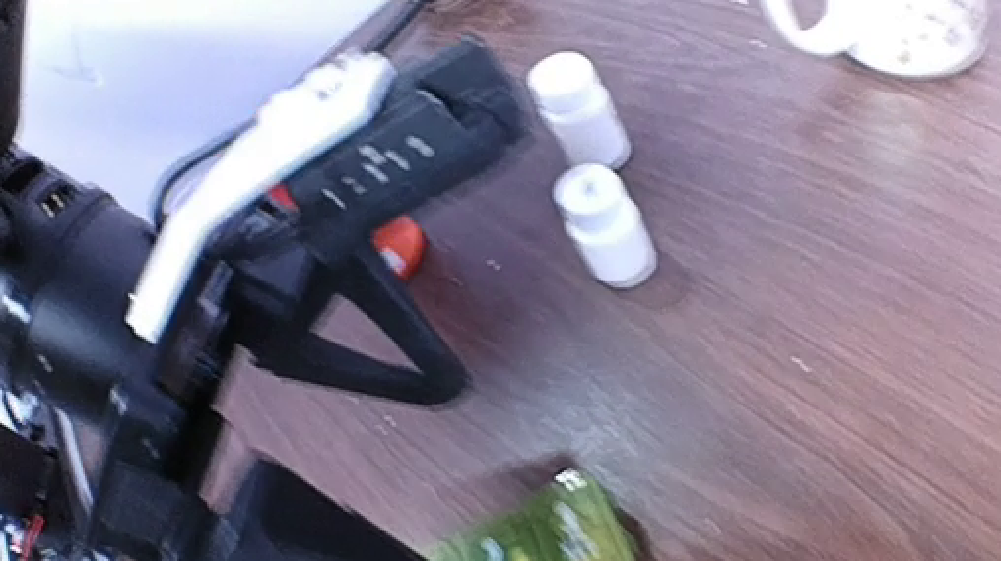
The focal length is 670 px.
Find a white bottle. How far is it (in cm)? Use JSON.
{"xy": [576, 105], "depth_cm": 30.6}
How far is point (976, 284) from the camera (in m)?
0.236
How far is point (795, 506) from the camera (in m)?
0.223
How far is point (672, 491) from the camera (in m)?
0.243
